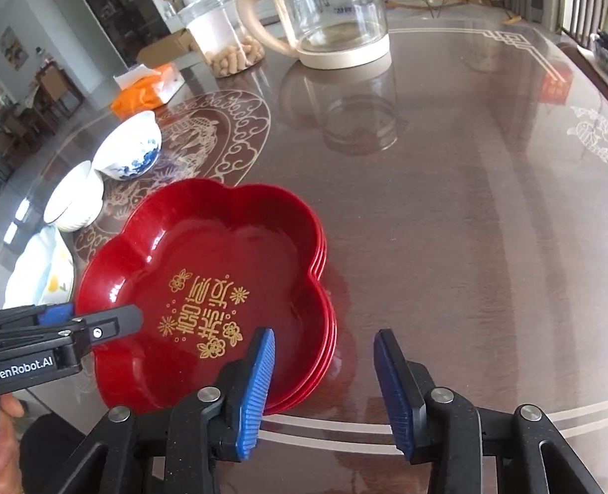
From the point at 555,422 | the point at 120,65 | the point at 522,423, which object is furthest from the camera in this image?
the point at 120,65

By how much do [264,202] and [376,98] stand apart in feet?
0.704

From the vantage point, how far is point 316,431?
0.567 feet

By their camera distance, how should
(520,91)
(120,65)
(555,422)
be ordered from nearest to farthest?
(555,422) → (520,91) → (120,65)

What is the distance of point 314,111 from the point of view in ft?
1.130

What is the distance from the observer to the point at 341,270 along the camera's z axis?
0.745 ft

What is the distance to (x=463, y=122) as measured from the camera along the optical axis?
27.2cm

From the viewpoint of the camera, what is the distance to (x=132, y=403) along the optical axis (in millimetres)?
165

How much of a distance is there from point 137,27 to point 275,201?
3.696 m

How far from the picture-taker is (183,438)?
60mm

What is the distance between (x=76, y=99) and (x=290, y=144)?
4816mm

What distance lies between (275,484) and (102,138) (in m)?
0.718

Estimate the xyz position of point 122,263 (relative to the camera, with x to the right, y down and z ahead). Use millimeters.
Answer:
(-147, 12, 217)

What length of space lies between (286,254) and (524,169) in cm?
22.9

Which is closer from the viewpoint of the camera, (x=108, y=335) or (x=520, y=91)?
(x=108, y=335)

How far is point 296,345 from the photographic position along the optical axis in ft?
0.574

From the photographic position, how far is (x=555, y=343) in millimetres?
149

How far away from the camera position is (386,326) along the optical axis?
19.6 cm

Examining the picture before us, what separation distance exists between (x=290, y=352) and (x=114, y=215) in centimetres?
33.3

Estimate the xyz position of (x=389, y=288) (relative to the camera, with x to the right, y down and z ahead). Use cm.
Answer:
(6.0, 2.9, 20.9)

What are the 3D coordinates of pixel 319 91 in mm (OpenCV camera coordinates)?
(18, -205, 367)

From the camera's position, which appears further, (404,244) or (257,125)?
(257,125)

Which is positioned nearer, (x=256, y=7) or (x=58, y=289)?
(x=58, y=289)
